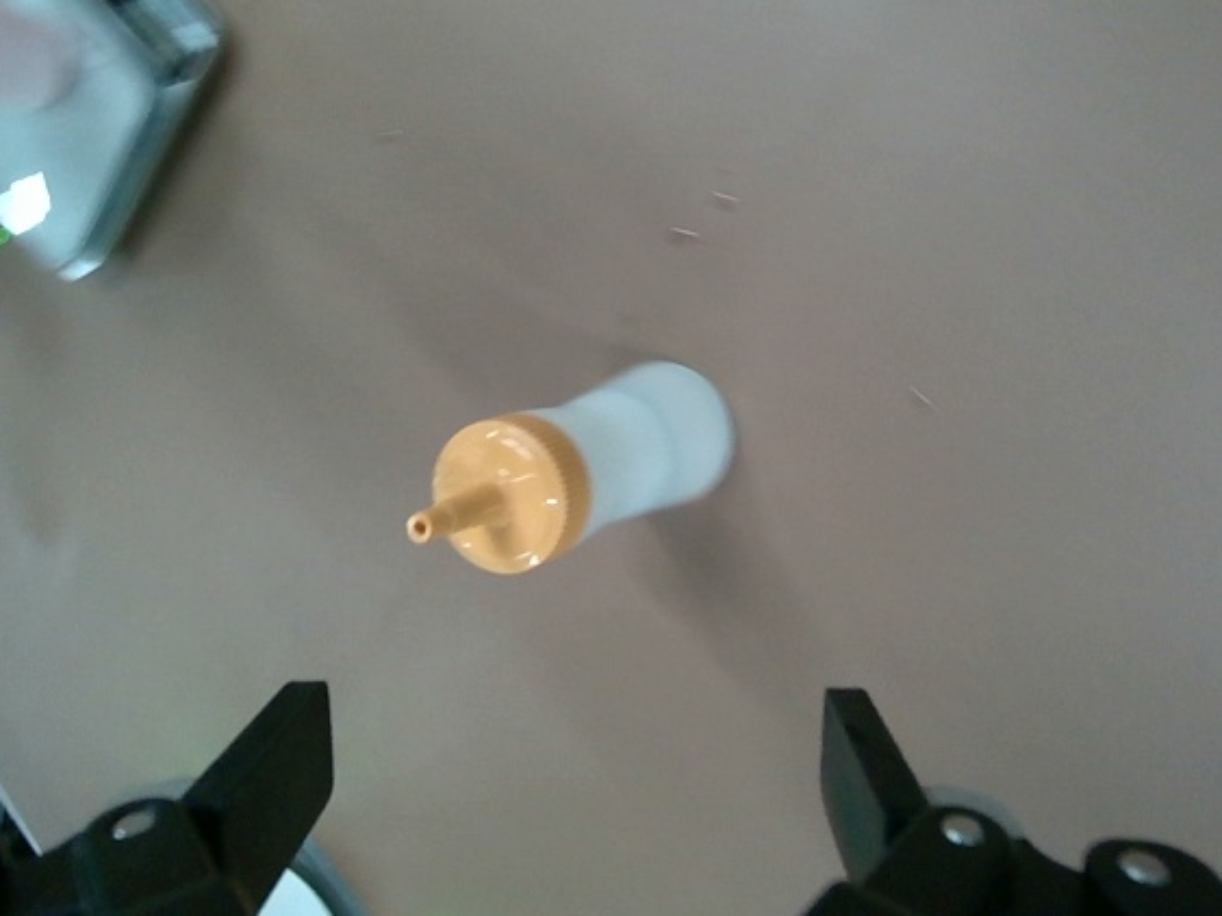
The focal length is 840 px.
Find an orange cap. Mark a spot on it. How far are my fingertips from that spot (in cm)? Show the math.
Where the fingertips would meet: at (583, 704), depth: about 16.4 cm
Orange cap: at (511, 482), depth: about 27.2 cm
Ahead = object depth - fingertip depth = 27.2 - 16.4 = 10.8 cm
Right of the fingertips: about -3.1 cm
Down from the fingertips: about -3.2 cm
Total distance = sqrt(ahead^2 + right^2 + down^2) = sqrt(10.8^2 + (-3.1)^2 + (-3.2)^2) = 11.7 cm
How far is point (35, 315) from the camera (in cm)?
62.1
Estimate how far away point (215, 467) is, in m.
0.56
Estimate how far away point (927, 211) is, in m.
0.36
